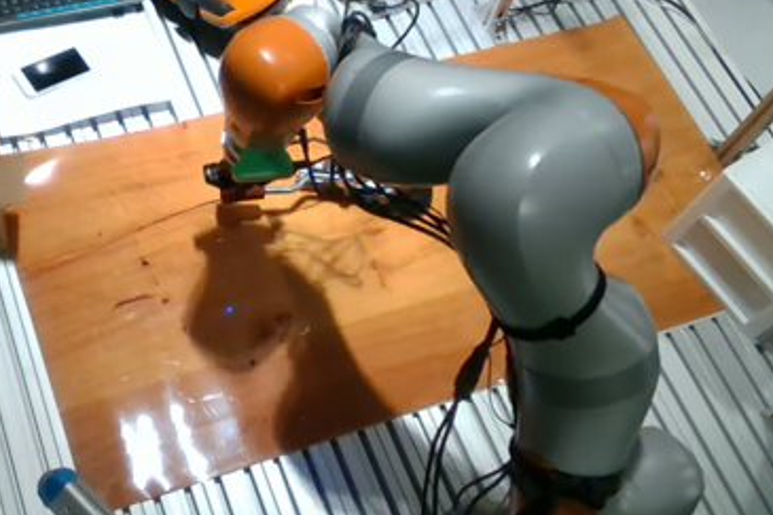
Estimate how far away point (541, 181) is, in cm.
78.8
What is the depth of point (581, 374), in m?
0.889
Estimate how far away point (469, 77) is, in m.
0.926
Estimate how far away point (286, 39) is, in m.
1.074
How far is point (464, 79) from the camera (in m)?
0.926
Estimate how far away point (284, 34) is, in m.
1.077
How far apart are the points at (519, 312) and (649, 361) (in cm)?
14.5
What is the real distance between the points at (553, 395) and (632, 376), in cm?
7.2
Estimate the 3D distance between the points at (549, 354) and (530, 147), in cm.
20.5
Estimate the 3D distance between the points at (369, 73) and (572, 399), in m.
0.374
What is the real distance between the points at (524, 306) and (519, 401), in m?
0.157
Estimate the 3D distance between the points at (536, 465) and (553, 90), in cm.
36.3
